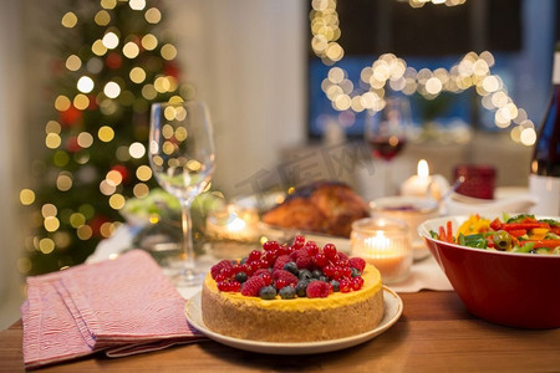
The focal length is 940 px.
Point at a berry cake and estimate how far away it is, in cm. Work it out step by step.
Position in the image: (293, 295)
Edges: (202, 297), (382, 292)
Apparent size = sqrt((382 - 202)**2 + (297 - 292)**2) = 180 px
Actual size ~ 19.4 cm
Distance = focal length * actual size / apparent size = 940 * 19.4 / 180 = 101.3 cm
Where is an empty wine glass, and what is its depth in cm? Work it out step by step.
Position in the image: (183, 165)
Edges: (179, 102), (191, 285)
Apparent size = sqrt((191 - 179)**2 + (285 - 102)**2) = 183 px
Actual size ~ 24.4 cm
Distance = focal length * actual size / apparent size = 940 * 24.4 / 183 = 125.3 cm
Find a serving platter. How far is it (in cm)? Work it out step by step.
Position in the image: (298, 346)
Edges: (193, 326), (400, 316)
Apparent size = sqrt((400 - 193)**2 + (326 - 316)**2) = 207 px
Actual size ~ 23.2 cm
Distance = focal length * actual size / apparent size = 940 * 23.2 / 207 = 105.4 cm
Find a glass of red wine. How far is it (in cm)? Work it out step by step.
Position in the image: (388, 134)
Edges: (383, 194), (392, 97)
Apparent size = sqrt((392 - 383)**2 + (194 - 97)**2) = 97 px
Actual size ~ 19.2 cm
Distance = focal length * actual size / apparent size = 940 * 19.2 / 97 = 186.1 cm
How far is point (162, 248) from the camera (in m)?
1.42
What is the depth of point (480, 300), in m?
1.07
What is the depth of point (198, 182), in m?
1.27
